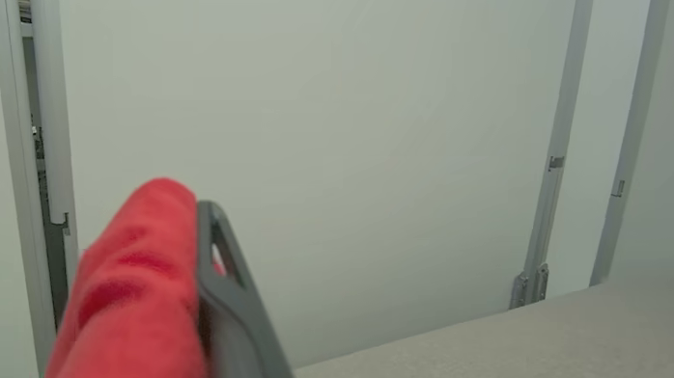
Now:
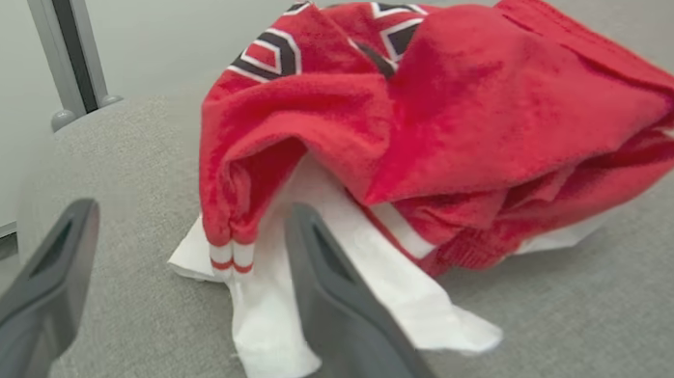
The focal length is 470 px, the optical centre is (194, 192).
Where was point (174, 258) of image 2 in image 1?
out of view
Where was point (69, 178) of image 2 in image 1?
out of view
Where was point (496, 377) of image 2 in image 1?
out of view
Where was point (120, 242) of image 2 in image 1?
out of view
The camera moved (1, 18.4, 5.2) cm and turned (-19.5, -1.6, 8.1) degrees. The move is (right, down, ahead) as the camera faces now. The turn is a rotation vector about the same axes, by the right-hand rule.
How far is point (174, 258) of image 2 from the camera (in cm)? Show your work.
In image 1: out of view, so can't triangulate
Estimated depth: about 24.8 cm
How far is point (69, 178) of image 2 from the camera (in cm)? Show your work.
In image 1: out of view, so can't triangulate
Estimated depth: about 37.1 cm
